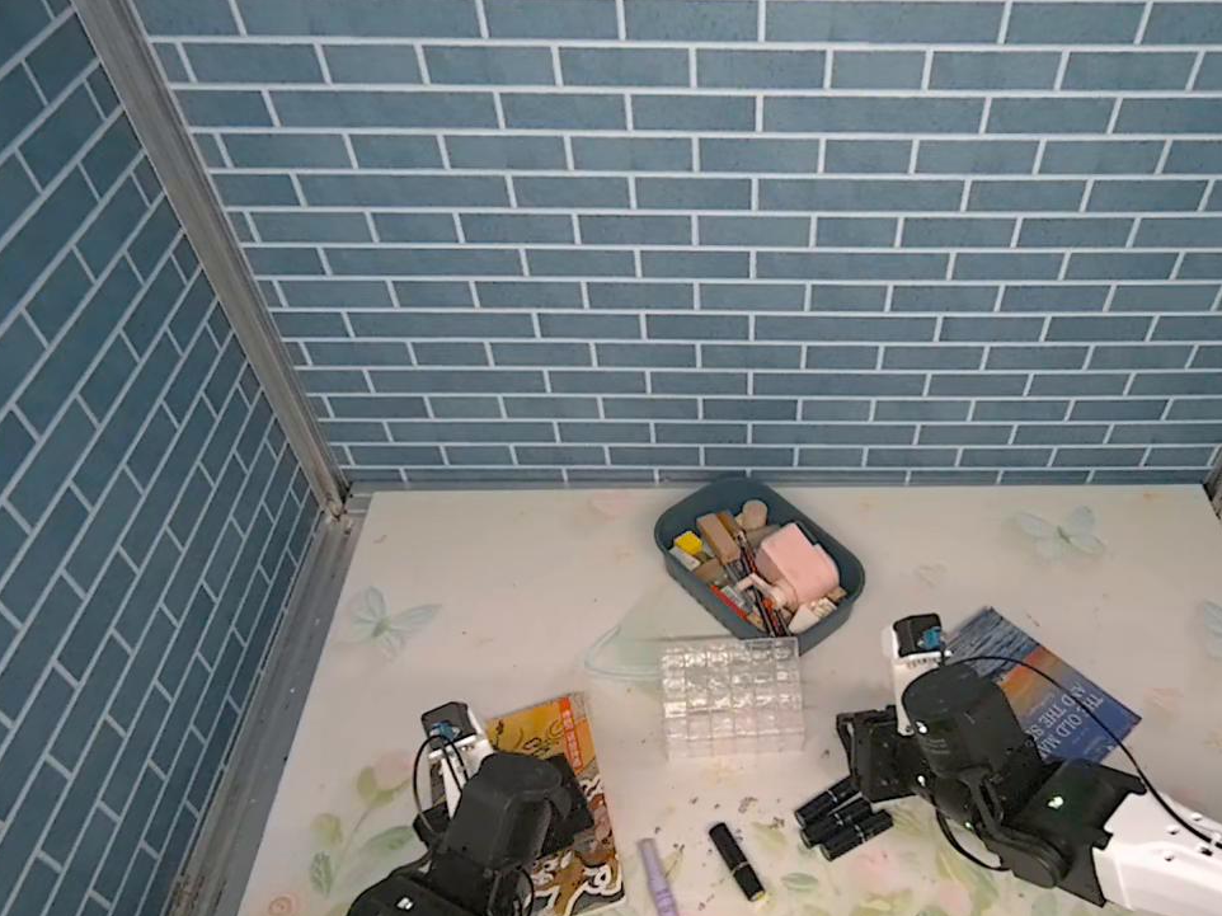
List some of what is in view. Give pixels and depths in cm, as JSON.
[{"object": "black lipstick gold band", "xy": [750, 881], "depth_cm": 89.3}, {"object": "pink compact in bin", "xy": [788, 558], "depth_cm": 106.8}, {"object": "teal plastic storage bin", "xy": [747, 553], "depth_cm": 111.8}]
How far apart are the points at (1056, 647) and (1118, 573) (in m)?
0.169
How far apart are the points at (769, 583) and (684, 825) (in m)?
0.290
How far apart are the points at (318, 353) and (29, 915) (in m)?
0.650
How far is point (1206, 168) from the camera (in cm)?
93.9
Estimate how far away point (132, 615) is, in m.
0.854
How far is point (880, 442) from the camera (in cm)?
121.7
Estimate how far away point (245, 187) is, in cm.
95.1
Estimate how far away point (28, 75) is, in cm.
74.1
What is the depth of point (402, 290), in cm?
104.6
